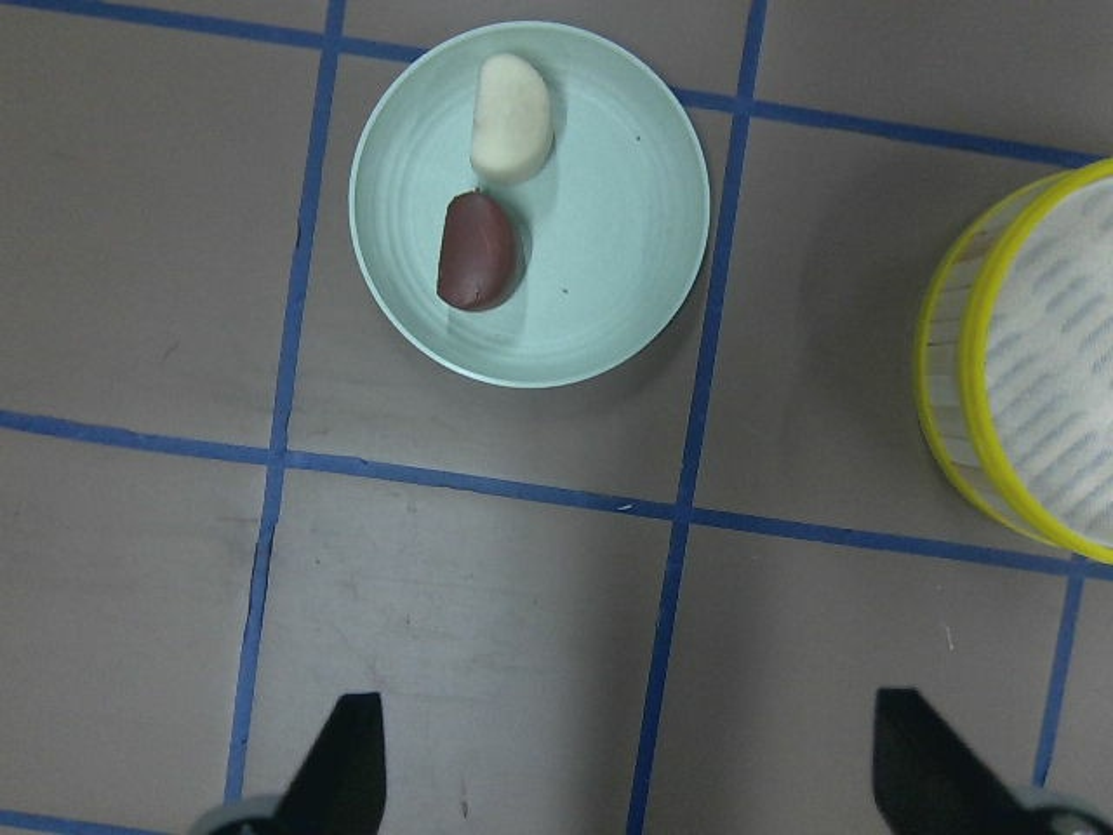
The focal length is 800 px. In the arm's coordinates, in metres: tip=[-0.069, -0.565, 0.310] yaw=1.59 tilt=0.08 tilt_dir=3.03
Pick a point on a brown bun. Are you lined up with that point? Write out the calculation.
Brown bun: at (479, 249)
Going straight down, the gripper lands at: (577, 502)
Offset right in the image ≈ -0.052 m
Offset up in the image ≈ 0.142 m
Image right, in the arm's axes = (cos(yaw), sin(yaw)) = (cos(1.59), sin(1.59)) = (-0.019, 1.000)
Image up, in the arm's axes = (-sin(yaw), cos(yaw)) = (-1.000, -0.019)
Move = offset right × image right + offset up × image up = -0.052 × (-0.019, 1.000) + 0.142 × (-1.000, -0.019) = (-0.141, -0.055) m
Goal = tip + move = (-0.069, -0.565) + (-0.141, -0.055) = (-0.210, -0.620) m
Distance to move = √((-0.141)² + (-0.055)²) = 0.151 m
Lined up (within 0.02 m)? 0.151 ≥ 0.02, so no
